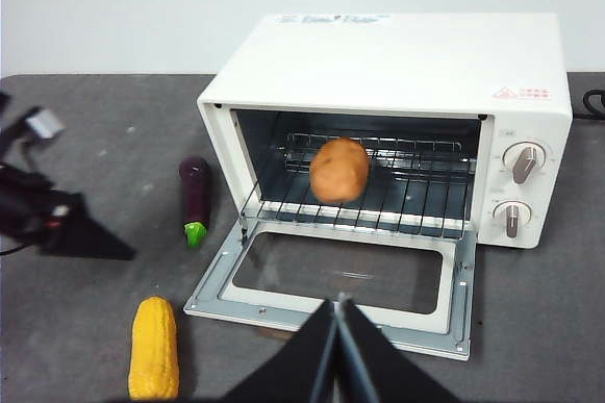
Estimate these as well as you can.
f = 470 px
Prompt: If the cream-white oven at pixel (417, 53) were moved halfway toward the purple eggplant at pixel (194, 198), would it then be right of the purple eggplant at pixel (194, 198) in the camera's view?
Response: Yes.

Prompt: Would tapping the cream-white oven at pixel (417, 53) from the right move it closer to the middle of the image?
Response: Yes.

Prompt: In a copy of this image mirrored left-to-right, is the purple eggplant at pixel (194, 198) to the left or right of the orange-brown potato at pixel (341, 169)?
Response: Right.

